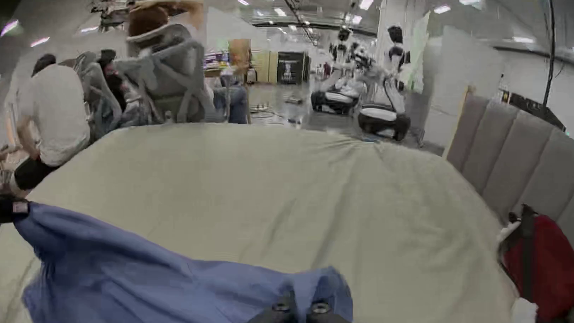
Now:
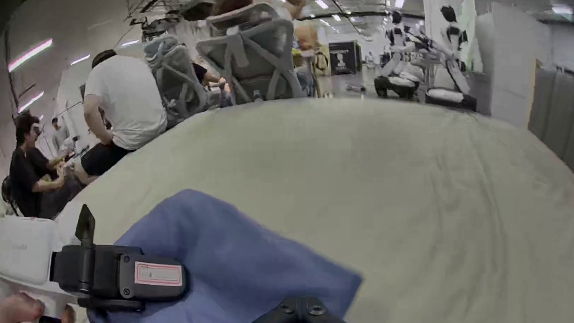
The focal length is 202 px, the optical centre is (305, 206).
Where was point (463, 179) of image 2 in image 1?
[290, 246]
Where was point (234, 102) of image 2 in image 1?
[150, 120]
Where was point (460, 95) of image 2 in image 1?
[393, 114]
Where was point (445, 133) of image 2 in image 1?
[318, 175]
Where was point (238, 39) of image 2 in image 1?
[149, 61]
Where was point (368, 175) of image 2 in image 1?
[187, 240]
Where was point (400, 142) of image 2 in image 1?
[249, 193]
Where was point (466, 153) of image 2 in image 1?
[323, 205]
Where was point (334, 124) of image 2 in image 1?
[204, 165]
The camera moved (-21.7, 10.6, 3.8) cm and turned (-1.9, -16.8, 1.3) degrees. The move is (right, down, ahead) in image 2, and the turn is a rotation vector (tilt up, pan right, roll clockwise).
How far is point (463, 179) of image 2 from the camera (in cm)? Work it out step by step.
In image 1: (290, 246)
Lens distortion: too large to triangulate
Depth ≈ 29.7 cm
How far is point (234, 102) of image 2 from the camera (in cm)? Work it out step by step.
In image 1: (150, 120)
Lens distortion: too large to triangulate
Depth ≈ 114.1 cm
